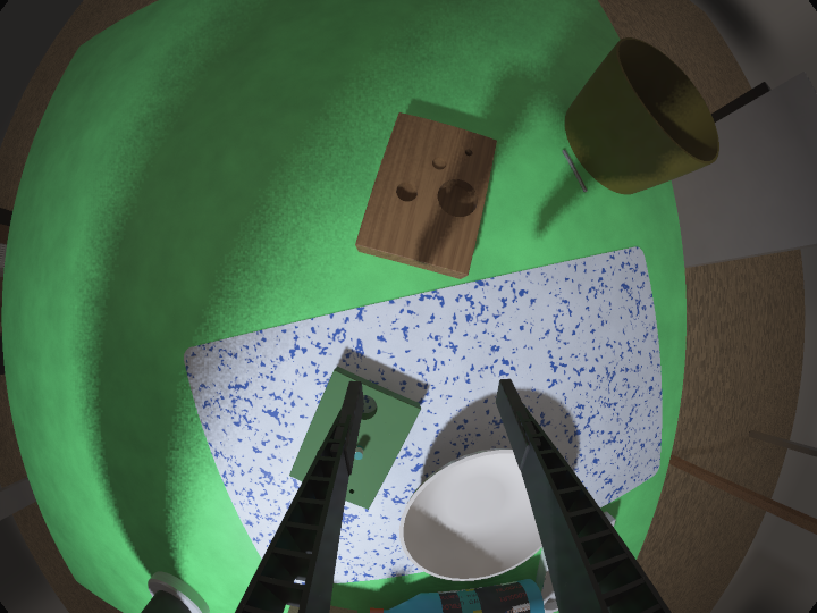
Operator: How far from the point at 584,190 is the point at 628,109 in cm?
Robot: 9.4
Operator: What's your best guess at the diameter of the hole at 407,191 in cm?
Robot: 1.5
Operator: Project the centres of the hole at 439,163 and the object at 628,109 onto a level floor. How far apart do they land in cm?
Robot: 20.3
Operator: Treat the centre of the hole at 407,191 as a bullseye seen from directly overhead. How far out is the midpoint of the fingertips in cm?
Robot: 12.3
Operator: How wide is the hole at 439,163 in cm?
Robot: 1.1
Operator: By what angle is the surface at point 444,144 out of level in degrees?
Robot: 0
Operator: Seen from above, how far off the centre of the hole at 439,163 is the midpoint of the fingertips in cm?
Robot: 14.8
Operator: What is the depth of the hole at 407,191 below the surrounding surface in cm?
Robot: 0.8
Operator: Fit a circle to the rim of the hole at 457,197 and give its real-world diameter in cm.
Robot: 3.0
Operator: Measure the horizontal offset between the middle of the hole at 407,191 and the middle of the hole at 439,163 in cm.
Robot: 3.4
